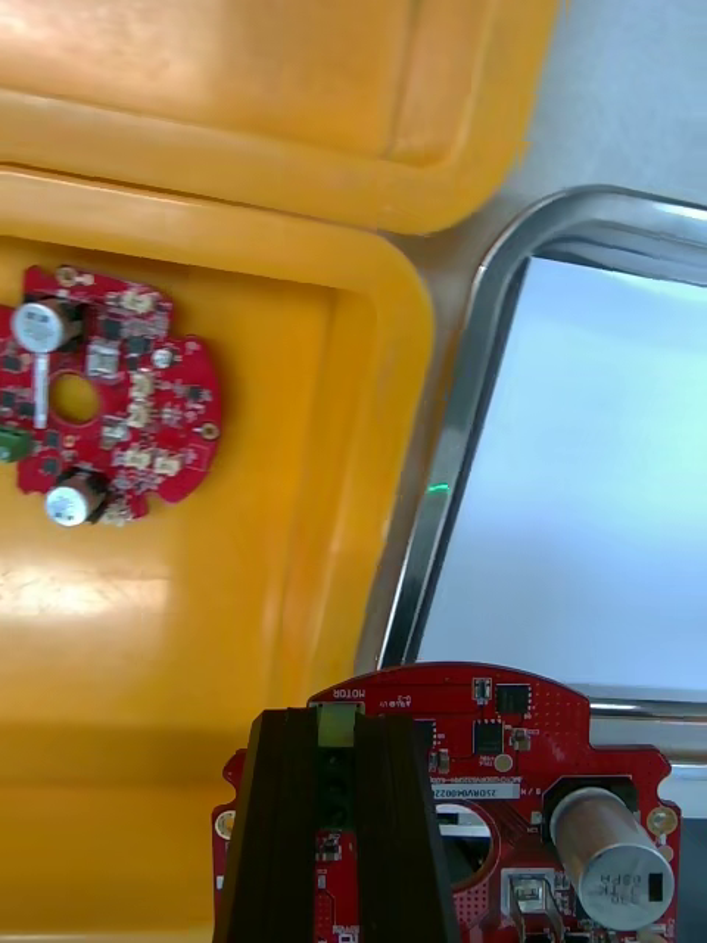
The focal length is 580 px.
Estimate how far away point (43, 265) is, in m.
0.194
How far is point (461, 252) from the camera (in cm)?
21.0
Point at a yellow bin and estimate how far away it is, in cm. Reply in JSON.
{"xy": [121, 693], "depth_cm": 27.3}
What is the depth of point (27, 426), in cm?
21.1
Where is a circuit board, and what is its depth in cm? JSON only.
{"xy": [158, 407], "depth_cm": 20.6}
